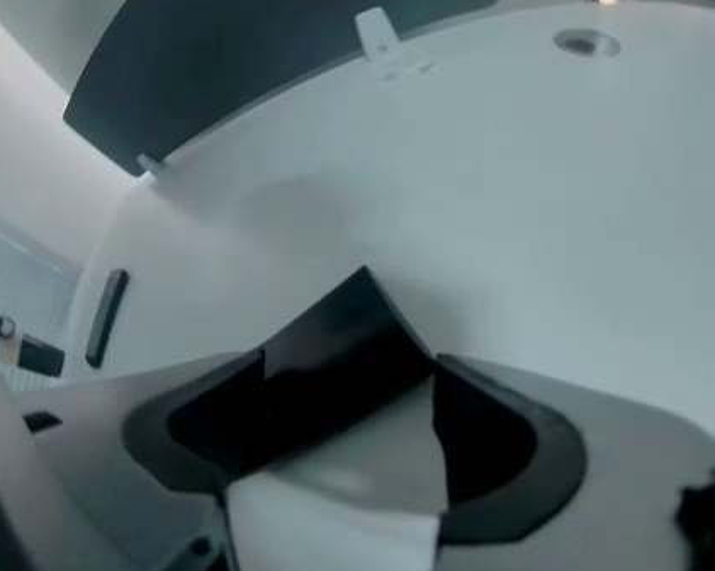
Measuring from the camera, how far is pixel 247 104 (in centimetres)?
31.8

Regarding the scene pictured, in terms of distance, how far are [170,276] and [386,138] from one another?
0.861 ft

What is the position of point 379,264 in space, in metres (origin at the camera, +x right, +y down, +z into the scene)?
(0.013, -0.012, 0.148)

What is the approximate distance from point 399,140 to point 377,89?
95 mm

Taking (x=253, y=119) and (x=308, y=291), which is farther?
(x=253, y=119)

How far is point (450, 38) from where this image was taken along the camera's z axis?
0.20 meters

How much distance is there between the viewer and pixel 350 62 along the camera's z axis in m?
0.26

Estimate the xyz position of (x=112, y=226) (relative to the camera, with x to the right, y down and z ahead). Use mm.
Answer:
(-606, -110, 479)

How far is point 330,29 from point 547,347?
369mm

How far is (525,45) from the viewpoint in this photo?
0.15 m

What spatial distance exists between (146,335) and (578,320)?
1.129 feet

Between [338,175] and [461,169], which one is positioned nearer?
[461,169]

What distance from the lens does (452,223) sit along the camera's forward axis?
137 mm

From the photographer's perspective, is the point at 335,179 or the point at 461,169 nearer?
the point at 461,169

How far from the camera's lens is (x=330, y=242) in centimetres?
16.9

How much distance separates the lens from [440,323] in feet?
0.41

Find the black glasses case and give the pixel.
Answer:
(330, 364)

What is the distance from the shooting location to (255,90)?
293 mm
